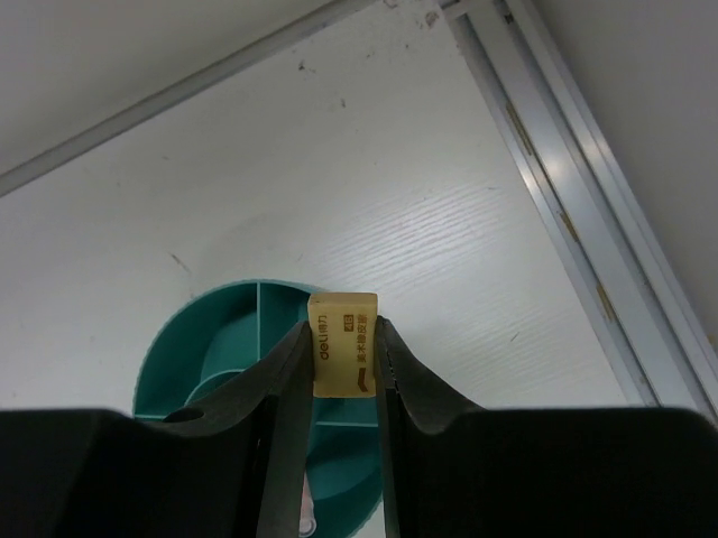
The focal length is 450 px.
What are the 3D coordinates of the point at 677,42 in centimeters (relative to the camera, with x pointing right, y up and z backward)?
(16.9, 12.3, -23.4)

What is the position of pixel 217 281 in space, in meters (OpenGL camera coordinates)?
(-0.110, -0.007, -0.338)

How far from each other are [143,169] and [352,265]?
0.619 feet

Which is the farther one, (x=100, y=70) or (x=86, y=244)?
(x=86, y=244)

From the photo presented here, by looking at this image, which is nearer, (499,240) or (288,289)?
(288,289)

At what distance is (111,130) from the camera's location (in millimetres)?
361

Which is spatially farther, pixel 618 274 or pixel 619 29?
pixel 618 274

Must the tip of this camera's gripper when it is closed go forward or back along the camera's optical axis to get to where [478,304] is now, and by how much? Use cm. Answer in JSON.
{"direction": "forward", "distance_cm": 15.7}

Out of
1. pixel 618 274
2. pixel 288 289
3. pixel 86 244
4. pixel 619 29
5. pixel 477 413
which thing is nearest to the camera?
pixel 477 413

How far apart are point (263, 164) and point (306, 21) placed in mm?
119

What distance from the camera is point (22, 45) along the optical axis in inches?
10.89

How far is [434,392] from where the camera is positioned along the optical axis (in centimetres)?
8.4

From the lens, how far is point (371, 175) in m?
0.323

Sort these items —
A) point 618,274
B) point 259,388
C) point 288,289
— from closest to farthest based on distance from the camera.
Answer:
point 259,388
point 288,289
point 618,274

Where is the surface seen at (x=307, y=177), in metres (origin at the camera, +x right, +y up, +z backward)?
(-0.040, 0.070, -0.331)

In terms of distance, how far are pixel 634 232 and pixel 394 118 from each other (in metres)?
0.188

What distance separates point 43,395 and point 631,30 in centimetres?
49.7

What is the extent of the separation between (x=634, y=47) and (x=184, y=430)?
320 millimetres

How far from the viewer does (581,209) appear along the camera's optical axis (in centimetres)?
31.1

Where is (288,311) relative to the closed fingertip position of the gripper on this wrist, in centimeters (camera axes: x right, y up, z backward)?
(-3.8, -0.4, -11.4)

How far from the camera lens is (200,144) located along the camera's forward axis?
1.137 ft

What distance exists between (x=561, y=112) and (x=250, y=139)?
0.232m

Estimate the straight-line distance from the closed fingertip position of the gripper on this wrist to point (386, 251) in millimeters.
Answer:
174

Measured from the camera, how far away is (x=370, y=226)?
321mm

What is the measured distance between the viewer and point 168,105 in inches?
13.97

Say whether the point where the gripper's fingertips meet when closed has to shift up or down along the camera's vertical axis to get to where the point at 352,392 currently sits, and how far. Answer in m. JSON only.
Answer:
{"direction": "down", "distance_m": 0.018}

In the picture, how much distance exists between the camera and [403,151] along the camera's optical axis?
12.61 inches
